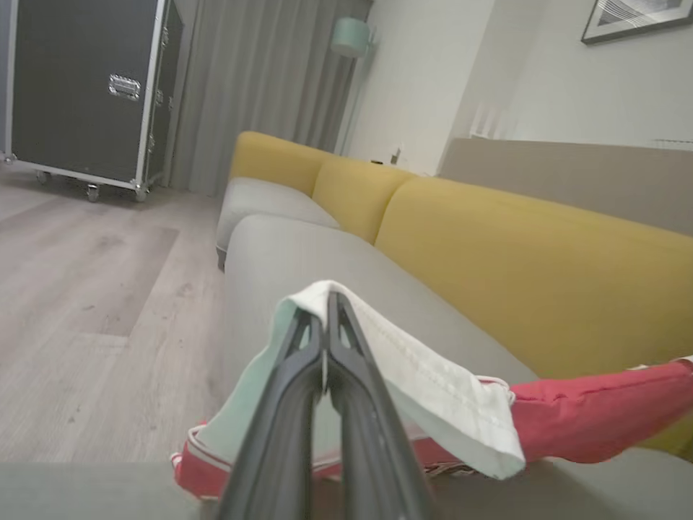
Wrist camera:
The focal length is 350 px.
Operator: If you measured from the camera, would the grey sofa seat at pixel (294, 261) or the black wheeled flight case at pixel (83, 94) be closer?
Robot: grey sofa seat
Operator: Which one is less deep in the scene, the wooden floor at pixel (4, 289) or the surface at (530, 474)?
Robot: surface at (530, 474)
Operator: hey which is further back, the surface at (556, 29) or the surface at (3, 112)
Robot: surface at (3, 112)
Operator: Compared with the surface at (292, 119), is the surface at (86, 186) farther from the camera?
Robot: no
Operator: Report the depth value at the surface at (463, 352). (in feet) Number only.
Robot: 2.1
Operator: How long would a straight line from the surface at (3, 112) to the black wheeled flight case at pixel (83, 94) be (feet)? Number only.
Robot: 4.5
